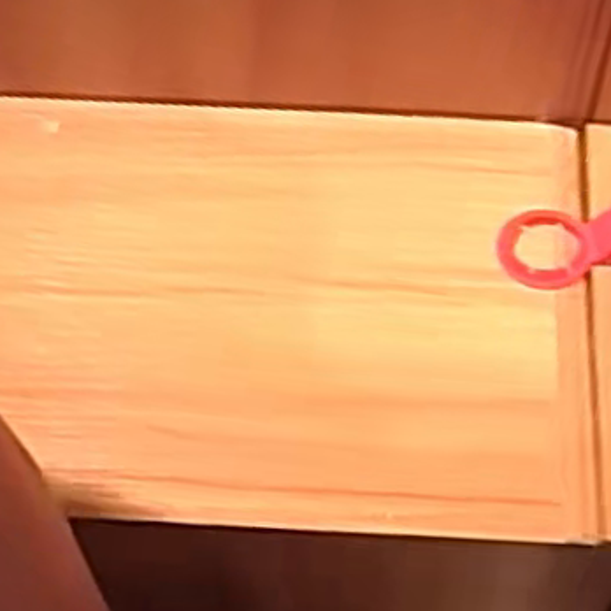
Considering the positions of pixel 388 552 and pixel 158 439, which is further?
pixel 388 552

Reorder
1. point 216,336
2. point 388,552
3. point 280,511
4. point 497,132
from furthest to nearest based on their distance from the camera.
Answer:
point 388,552 > point 497,132 > point 216,336 > point 280,511

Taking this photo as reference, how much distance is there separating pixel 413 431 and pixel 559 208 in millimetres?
127

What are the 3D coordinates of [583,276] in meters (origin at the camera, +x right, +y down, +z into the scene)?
(0.112, -0.012, 0.459)

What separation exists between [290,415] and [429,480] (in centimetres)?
5.8

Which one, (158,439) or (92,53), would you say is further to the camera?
(92,53)

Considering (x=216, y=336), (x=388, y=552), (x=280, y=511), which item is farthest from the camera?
(x=388, y=552)

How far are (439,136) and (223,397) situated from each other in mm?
161

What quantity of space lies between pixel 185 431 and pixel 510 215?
16.4 centimetres

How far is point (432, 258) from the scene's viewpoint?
46.8 cm

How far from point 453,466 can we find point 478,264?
3.62 inches

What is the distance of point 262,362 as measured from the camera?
445 mm

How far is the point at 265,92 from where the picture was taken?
1.711ft

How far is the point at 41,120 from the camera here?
1.705 feet

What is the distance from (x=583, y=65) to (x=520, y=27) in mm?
34

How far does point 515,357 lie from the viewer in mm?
442

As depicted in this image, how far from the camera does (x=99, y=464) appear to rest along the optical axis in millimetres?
424

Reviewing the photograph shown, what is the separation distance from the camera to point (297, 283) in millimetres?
468

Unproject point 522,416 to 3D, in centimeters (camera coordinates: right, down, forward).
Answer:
(8.2, 4.2, 42.7)

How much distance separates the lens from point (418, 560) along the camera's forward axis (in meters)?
0.68

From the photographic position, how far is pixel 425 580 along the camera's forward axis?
2.247ft

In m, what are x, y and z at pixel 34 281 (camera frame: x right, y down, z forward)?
(-0.109, -0.009, 0.474)

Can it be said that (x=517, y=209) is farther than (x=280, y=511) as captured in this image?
Yes
